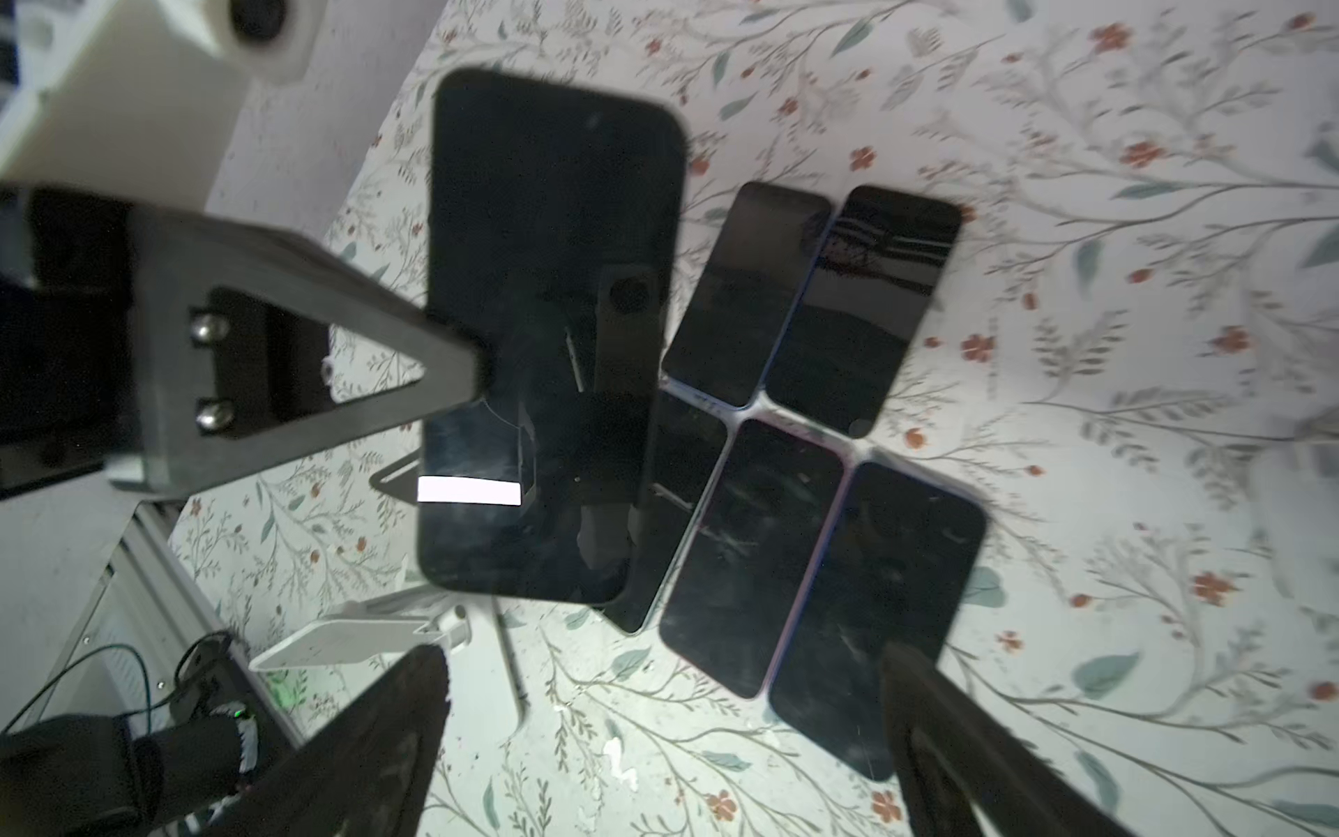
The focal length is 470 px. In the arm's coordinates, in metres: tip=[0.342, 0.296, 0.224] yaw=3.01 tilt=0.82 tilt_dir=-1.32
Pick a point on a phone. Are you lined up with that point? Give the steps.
Phone: pixel (760, 263)
Where the gripper would land, going straight down: (787, 588)
Gap right in the image ≈ -0.002 m
Gap up in the image ≈ 0.196 m
Image right, in the arm's axes = (cos(yaw), sin(yaw)) = (cos(3.01), sin(3.01)) = (-0.991, 0.131)
Image up, in the arm's axes = (-sin(yaw), cos(yaw)) = (-0.131, -0.991)
Move = gap right × image right + gap up × image up = -0.002 × (-0.991, 0.131) + 0.196 × (-0.131, -0.991) = (-0.024, -0.194) m
Target = tip + move = (0.342, 0.296) + (-0.024, -0.194) = (0.318, 0.102) m
Length of the move = √((-0.024)² + (-0.194)²) = 0.195 m
Lined up (within 0.02 m)? 0.195 ≥ 0.02, so no
